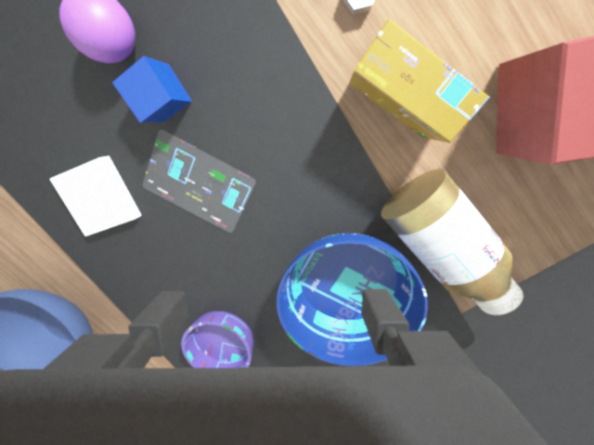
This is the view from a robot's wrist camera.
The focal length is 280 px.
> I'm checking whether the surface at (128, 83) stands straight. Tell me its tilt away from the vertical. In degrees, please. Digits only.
90
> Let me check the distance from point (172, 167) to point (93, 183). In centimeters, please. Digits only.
6.9
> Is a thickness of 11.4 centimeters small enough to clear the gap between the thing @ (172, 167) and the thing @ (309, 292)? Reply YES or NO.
NO
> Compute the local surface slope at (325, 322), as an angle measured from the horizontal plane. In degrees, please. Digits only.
58
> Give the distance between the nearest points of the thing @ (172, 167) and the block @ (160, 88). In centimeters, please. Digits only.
0.6
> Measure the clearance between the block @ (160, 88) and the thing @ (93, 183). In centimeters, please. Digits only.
6.0
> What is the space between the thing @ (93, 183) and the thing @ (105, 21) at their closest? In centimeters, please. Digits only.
7.1
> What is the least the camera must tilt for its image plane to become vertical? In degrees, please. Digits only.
69
